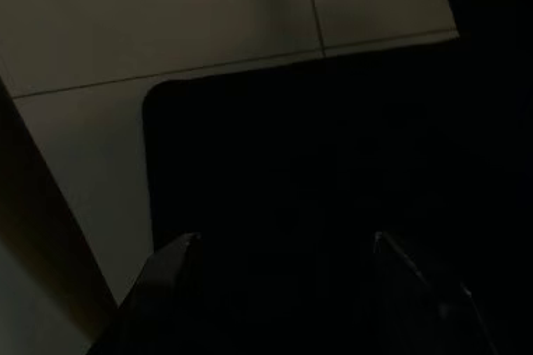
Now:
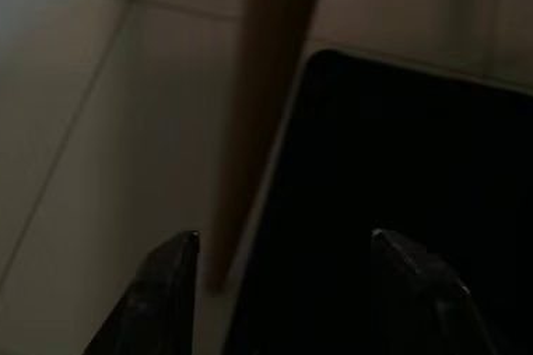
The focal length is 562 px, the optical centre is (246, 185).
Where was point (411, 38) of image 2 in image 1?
[239, 34]
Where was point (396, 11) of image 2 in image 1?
[215, 13]
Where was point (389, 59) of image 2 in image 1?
[224, 64]
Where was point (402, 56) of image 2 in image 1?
[235, 57]
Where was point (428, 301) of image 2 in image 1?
on the gripper
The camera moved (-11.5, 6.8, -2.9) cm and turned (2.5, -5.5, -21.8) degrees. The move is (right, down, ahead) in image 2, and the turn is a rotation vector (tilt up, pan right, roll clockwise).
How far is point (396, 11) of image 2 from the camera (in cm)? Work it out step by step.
Same point in image 1: (215, 13)
Lens distortion: small
Without the rotation = (215, 13) rotated by (-2.5, 5.5, 21.8) degrees = (329, 49)
Shift in x = 329 - 396 = -67 px
Pixels from centre = 329 - 246 = 83 px
Depth = (focal length * move right - pixels from centre * move ahead) / shift = (562 * (-11.5) - 83 * (-2.9)) / (-67) = (-6463 - (-240.7)) / (-67) = -6222.3 / (-67) = 92.9 cm
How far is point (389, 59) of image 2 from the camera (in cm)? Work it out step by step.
Same point in image 1: (224, 64)
Lens distortion: small
Without the rotation = (224, 64) rotated by (-2.5, 5.5, 21.8) degrees = (318, 99)
Shift in x = 318 - 389 = -71 px
Pixels from centre = 318 - 246 = 72 px
Depth = (focal length * move right - pixels from centre * move ahead) / shift = (562 * (-11.5) - 72 * (-2.9)) / (-71) = (-6463 - (-208.8)) / (-71) = -6254.2 / (-71) = 88.1 cm
